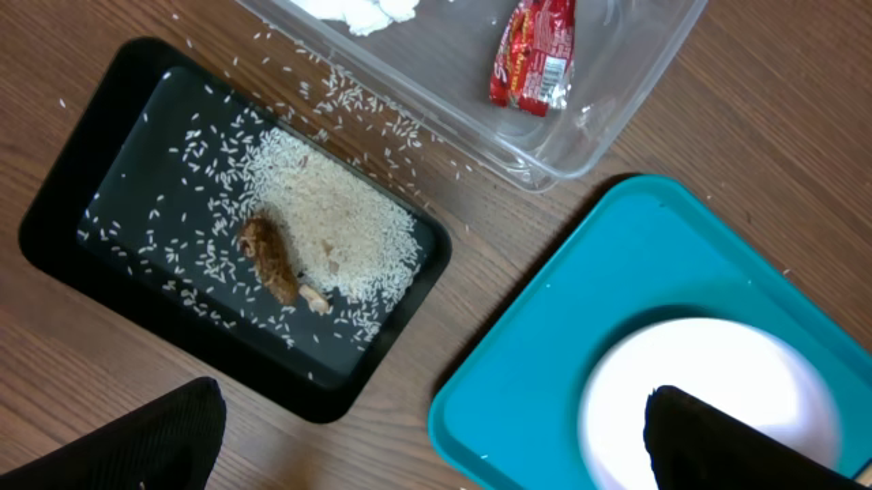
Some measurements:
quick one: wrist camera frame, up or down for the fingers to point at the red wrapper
up
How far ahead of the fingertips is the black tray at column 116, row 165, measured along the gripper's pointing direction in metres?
0.261 meters
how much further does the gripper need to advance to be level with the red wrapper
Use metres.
0.279 meters
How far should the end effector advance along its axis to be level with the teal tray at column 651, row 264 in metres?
0.264 meters
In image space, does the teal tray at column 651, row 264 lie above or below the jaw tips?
above
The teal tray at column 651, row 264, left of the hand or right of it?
right
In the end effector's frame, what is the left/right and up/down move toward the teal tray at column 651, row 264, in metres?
right: 0.183 meters, then down: 0.109 meters
